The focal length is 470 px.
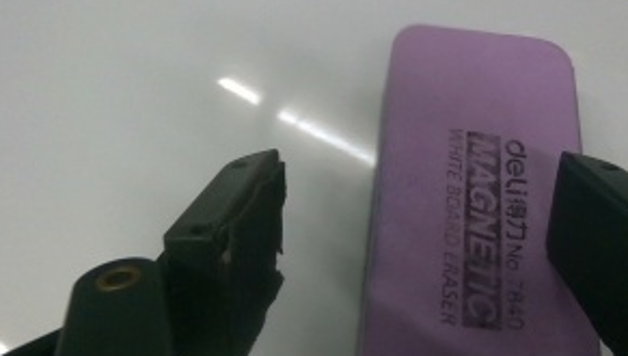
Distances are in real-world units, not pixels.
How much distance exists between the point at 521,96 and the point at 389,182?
0.045m

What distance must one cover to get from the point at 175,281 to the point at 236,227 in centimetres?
1.1

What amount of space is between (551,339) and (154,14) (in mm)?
166

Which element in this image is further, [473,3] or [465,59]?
[473,3]

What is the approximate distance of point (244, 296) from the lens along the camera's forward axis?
0.263 ft

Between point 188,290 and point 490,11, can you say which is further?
point 490,11

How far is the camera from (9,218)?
0.152 m

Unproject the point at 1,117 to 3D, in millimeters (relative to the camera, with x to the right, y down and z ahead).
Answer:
(-103, -20, 168)

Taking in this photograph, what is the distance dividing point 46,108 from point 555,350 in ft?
0.549

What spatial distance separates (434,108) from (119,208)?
9.8cm

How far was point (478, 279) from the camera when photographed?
0.348ft

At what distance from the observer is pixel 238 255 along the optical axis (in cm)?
7.6

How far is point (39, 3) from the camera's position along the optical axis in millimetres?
186

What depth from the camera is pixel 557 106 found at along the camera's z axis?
0.121 m

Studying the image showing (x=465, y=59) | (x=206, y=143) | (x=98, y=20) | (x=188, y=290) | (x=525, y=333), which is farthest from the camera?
(x=98, y=20)

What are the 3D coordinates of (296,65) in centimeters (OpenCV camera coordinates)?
(-0.6, -3.9, 16.2)

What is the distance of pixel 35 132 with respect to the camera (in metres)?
0.164

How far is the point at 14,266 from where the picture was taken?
0.146m

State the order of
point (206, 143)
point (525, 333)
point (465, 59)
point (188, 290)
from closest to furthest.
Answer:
point (188, 290) < point (525, 333) < point (465, 59) < point (206, 143)

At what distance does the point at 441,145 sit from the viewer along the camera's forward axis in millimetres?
121

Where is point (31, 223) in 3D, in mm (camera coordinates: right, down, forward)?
(-84, 13, 151)
